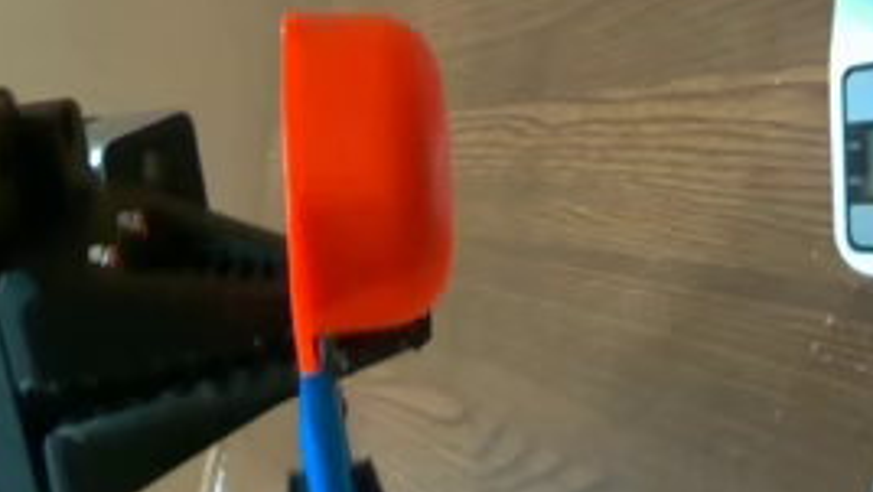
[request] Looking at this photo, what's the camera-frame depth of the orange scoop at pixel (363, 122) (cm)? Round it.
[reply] ~18 cm
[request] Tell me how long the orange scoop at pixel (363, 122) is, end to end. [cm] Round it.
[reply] ~5 cm
